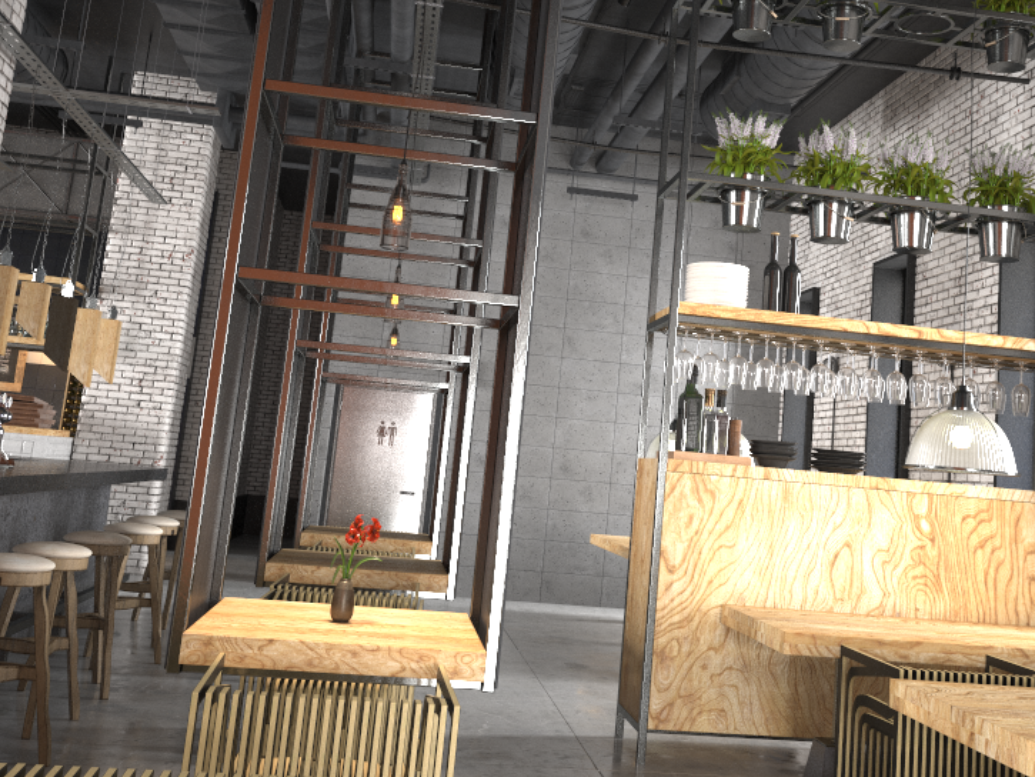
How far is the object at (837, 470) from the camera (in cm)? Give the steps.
Edge pixels: (810, 469), (862, 463)
True span ≈ 27.4 cm
Span in pixels = √((862 - 810)² + (469 - 463)²) = 52 px
Focal length ≈ 1270 px
Depth = focal length · true span / span in pixels = 1270 · 27.4 / 52 = 669.2 cm
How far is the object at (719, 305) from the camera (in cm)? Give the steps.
Edge pixels: (698, 304), (747, 306)
True span ≈ 25.8 cm
Span in pixels = √((747 - 698)² + (306 - 304)²) = 49 px
Depth = focal length · true span / span in pixels = 1270 · 25.8 / 49 = 668.7 cm
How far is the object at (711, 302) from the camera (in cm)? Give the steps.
Edge pixels: (683, 301), (747, 305)
True span ≈ 34.2 cm
Span in pixels = √((747 - 683)² + (305 - 301)²) = 64 px
Depth = focal length · true span / span in pixels = 1270 · 34.2 / 64 = 678.7 cm
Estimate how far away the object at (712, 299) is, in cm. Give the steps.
Edge pixels: (686, 298), (747, 301)
True span ≈ 32.4 cm
Span in pixels = √((747 - 686)² + (301 - 298)²) = 61 px
Depth = focal length · true span / span in pixels = 1270 · 32.4 / 61 = 674.6 cm
